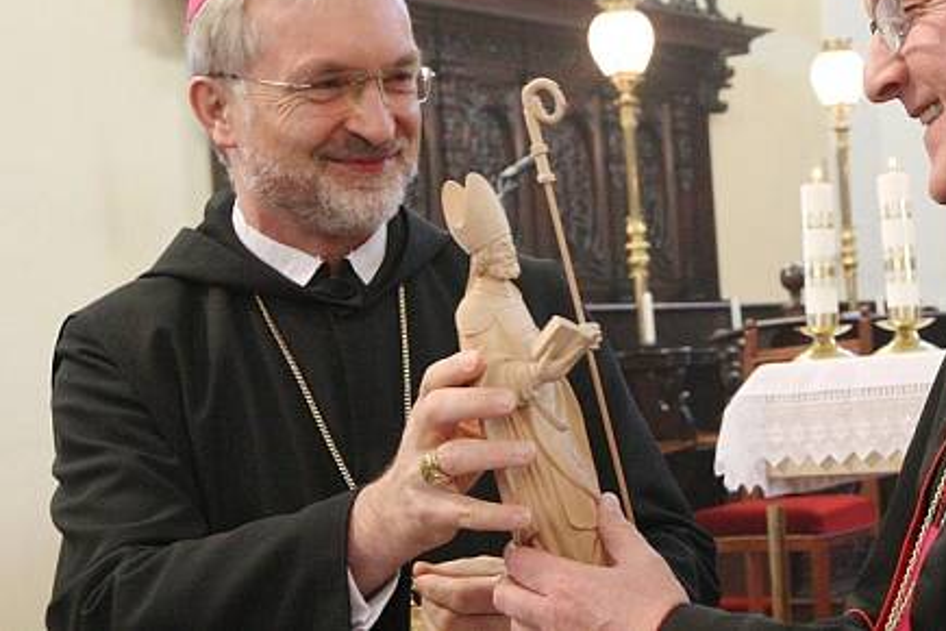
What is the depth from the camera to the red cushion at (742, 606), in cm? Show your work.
Opposite edges: (720, 601), (770, 606)
Real size across the view ~ 21.6 cm
Size in pixels = sqrt((770 - 720)**2 + (606 - 601)**2) = 50 px
Focal length ~ 1980 px
Depth = focal length * real size / size in pixels = 1980 * 21.6 / 50 = 855.4 cm
